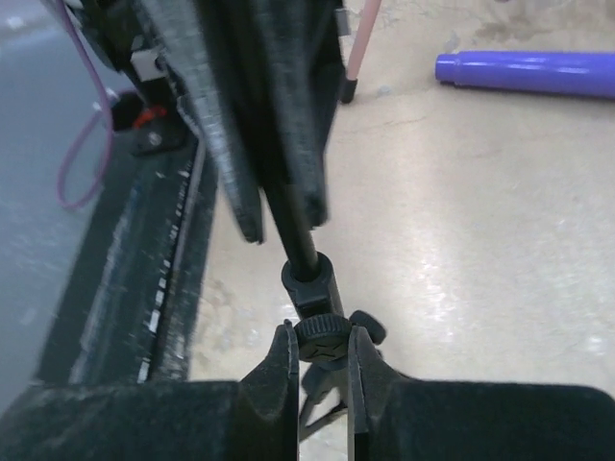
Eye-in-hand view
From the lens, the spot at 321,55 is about six inches away.
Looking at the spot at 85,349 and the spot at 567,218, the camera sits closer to the spot at 567,218.
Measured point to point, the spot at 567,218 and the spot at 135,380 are fourteen inches apart.
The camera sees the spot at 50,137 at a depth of twenty-three inches.
